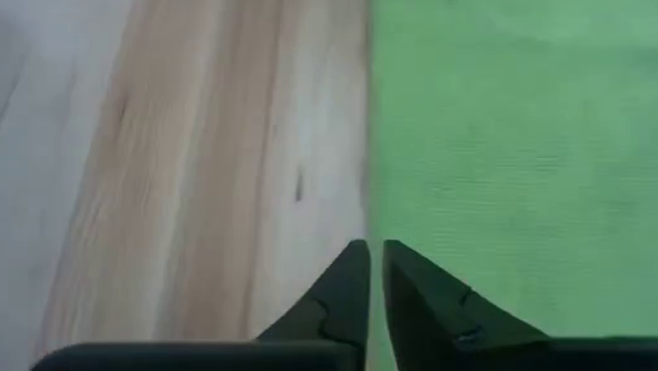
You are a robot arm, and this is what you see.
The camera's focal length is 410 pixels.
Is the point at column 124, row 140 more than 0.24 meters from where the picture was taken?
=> No.
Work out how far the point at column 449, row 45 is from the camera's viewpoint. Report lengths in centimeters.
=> Roughly 20.2 centimeters from the viewpoint.
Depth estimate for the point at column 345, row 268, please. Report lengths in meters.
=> Its depth is about 0.085 meters.
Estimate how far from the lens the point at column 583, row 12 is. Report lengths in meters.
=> I'd say 0.209 meters.
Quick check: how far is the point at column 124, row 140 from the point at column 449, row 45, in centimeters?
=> About 15.9 centimeters, straight-line.
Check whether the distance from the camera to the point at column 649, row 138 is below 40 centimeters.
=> Yes.
